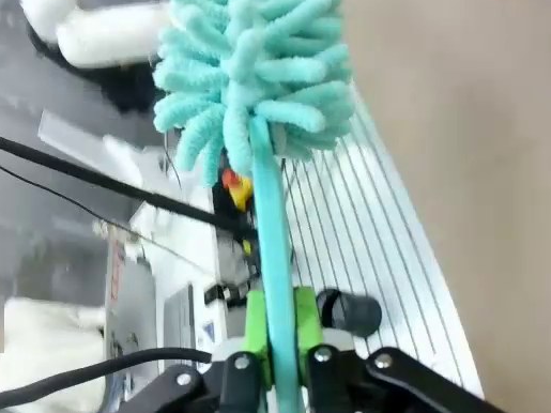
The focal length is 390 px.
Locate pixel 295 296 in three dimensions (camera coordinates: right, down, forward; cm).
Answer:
(0.7, 3.1, 13.2)

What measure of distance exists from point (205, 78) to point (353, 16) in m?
0.71

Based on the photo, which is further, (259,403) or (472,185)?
(472,185)

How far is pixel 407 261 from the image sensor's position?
646mm

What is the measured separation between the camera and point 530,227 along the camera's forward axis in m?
0.37

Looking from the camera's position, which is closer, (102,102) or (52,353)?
(52,353)

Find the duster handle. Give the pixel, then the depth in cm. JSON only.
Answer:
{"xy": [270, 212], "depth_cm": 12.2}

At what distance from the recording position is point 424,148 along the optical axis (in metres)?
0.51

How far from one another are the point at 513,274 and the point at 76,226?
3082 millimetres

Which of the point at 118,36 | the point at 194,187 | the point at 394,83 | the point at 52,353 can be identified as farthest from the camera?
the point at 52,353

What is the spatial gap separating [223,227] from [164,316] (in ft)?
1.61

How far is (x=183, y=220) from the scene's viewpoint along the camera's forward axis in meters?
1.09

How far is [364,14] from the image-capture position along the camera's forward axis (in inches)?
27.02

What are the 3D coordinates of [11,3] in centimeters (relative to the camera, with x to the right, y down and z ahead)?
(-313.6, -237.5, 336.2)

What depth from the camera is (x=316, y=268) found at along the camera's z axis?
808mm

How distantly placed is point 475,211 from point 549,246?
0.11 meters

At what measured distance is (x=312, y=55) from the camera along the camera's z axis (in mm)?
125

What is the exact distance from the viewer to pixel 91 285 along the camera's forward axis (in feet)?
9.26
